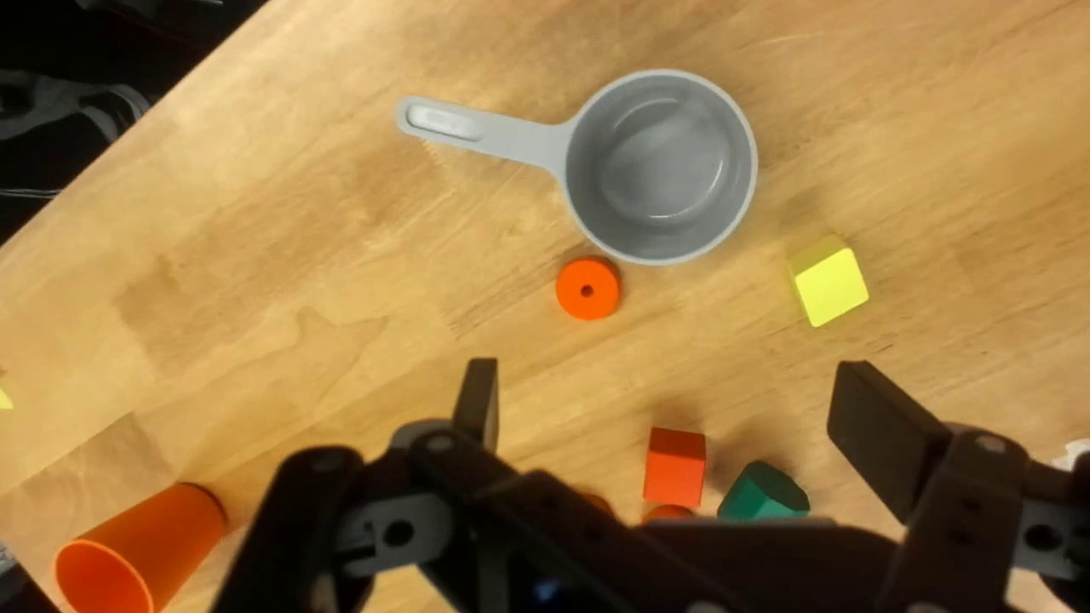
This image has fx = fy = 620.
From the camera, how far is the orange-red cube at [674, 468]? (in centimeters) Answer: 35.2 centimeters.
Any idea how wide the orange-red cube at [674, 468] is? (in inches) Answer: 1.3 inches.
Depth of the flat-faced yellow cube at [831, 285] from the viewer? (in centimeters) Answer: 29.9 centimeters.
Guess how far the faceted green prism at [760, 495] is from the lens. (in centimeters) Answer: 33.9 centimeters.
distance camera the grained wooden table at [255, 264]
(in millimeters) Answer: 408 millimeters.
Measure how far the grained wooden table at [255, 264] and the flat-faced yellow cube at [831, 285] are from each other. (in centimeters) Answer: 34.4 centimeters.
